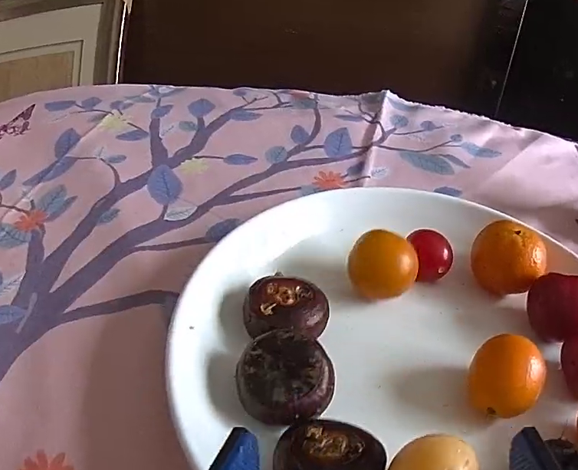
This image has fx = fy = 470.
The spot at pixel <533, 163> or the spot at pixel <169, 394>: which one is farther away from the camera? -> spot at pixel <533, 163>
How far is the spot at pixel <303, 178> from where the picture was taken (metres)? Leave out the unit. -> 0.364
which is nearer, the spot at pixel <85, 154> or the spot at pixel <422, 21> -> spot at pixel <85, 154>
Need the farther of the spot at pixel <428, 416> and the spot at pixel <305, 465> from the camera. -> spot at pixel <428, 416>
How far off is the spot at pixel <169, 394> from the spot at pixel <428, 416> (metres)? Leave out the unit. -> 0.113
